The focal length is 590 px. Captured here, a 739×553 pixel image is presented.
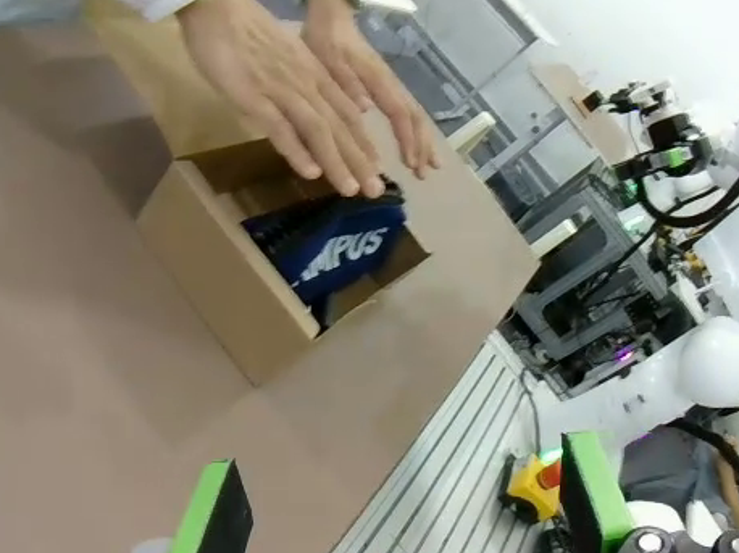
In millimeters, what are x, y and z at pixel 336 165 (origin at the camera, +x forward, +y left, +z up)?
(429, 25, 83)

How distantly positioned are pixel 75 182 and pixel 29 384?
19.4 cm

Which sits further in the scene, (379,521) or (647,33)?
(647,33)

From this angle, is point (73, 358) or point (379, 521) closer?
point (73, 358)

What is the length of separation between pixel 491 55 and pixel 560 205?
1.840 metres

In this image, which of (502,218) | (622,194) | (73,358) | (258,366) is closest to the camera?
(73,358)

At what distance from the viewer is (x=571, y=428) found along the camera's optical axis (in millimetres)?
923

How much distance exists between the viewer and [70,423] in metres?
0.354

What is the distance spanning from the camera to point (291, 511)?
435mm

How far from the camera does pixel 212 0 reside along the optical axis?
38.1 cm

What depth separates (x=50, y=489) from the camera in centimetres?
31.9

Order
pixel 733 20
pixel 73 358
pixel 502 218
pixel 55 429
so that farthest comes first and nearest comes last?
1. pixel 733 20
2. pixel 502 218
3. pixel 73 358
4. pixel 55 429

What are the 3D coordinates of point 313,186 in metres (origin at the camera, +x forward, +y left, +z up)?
(0.683, 0.066, 0.107)

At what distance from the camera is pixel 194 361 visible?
17.87 inches

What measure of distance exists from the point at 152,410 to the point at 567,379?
8.643ft

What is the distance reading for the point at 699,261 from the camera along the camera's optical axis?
2480 mm

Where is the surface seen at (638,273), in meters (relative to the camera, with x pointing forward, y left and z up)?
(2.359, -1.166, 0.019)

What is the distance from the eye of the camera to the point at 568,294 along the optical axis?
9.035 ft

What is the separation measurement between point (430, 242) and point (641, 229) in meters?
1.866

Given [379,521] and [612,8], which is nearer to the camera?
[379,521]

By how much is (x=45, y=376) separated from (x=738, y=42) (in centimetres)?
426.7

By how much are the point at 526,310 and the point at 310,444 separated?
7.821 feet

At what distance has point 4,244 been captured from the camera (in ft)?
1.262
